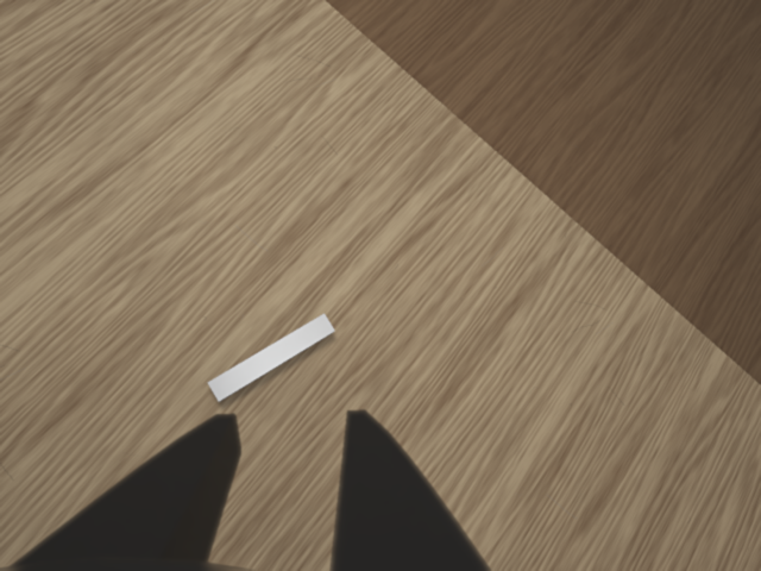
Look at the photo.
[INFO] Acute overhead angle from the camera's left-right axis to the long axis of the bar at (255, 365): 33 deg
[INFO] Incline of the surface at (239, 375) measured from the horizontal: 0 deg
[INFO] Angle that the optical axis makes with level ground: 73 deg
